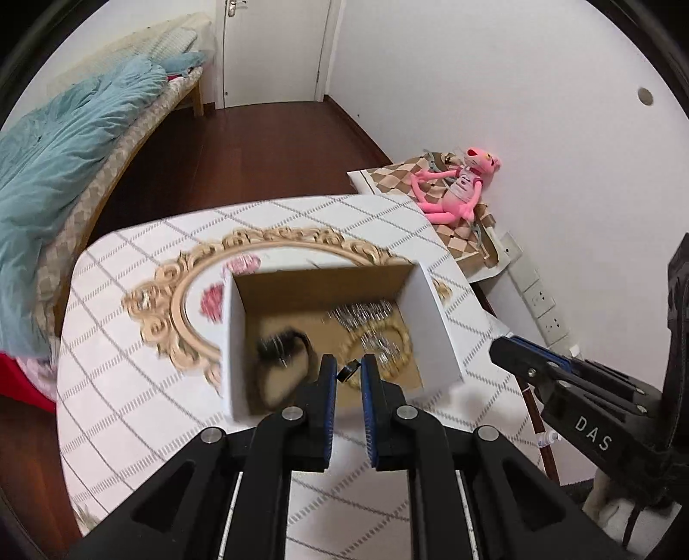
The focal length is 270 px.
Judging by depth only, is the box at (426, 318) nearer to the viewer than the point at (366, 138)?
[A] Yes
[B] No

[A] Yes

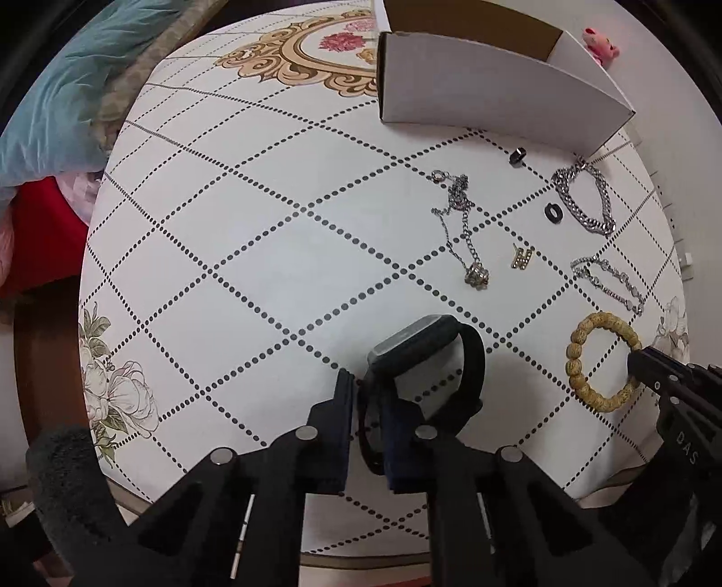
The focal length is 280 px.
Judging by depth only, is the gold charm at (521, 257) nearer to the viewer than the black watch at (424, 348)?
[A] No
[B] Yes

[A] No

